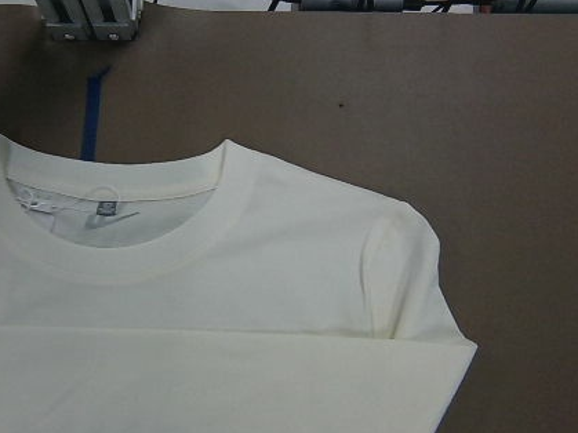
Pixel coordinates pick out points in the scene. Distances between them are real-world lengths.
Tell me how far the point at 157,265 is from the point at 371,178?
0.165 m

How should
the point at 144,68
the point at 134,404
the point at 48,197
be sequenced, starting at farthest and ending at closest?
the point at 144,68 → the point at 48,197 → the point at 134,404

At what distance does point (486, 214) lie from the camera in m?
0.466

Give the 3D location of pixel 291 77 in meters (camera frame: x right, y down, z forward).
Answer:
(0.002, -0.105, 0.482)

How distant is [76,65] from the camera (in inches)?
18.58

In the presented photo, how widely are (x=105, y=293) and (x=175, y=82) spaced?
165mm

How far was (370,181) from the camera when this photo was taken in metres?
0.466

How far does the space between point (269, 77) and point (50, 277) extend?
0.707 ft

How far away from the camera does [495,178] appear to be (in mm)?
473

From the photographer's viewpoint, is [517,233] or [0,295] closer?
[0,295]

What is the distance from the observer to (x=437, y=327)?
0.441m

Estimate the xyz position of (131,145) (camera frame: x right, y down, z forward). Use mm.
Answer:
(-115, -52, 461)

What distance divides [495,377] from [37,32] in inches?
16.33

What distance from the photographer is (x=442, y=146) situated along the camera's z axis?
1.563 ft

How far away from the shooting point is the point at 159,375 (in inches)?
16.52

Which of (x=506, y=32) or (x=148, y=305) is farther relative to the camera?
(x=506, y=32)

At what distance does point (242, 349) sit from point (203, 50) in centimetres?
22.5

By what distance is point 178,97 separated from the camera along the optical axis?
472 millimetres

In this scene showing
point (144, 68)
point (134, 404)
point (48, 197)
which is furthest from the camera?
point (144, 68)

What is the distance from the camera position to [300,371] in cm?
42.7

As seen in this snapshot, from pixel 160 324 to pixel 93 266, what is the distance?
0.205ft

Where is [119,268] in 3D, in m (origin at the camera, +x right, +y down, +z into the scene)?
(-0.118, 0.036, 0.436)
